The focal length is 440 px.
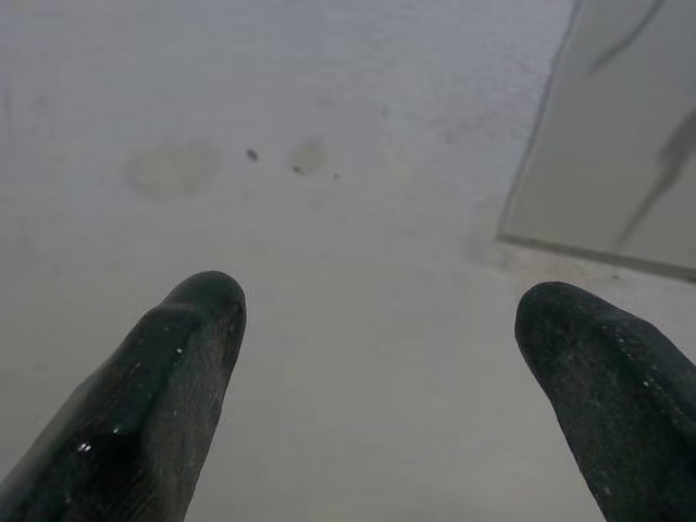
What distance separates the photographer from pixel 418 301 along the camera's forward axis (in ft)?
1.107

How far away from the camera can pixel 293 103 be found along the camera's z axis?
286 millimetres

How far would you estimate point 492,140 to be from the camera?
0.288m

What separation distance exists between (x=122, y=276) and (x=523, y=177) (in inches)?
11.88

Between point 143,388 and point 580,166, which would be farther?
point 580,166

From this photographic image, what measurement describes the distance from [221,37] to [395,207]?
15.4 centimetres

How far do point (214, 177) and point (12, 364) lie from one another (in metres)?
0.257

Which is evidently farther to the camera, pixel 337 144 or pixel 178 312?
pixel 337 144

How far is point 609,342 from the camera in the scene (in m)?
0.073

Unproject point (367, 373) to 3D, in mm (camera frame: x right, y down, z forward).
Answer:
(11, 93, 366)

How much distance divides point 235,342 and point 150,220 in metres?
0.258

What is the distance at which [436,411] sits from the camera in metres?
0.378

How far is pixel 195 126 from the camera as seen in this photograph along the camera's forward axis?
11.60 inches

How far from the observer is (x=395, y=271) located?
0.329 m

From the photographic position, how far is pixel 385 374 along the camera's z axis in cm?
36.5

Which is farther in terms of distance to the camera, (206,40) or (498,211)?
(498,211)

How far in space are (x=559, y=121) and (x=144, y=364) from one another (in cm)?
28.8

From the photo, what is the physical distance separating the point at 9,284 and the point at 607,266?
0.453m

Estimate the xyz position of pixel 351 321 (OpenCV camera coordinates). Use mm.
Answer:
(-1, 47, 347)

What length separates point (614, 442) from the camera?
0.070m

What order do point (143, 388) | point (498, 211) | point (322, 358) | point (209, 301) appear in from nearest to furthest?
1. point (143, 388)
2. point (209, 301)
3. point (498, 211)
4. point (322, 358)

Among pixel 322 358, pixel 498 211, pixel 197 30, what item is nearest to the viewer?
pixel 197 30

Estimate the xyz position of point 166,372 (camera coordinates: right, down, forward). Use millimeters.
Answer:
(-27, 16, 64)
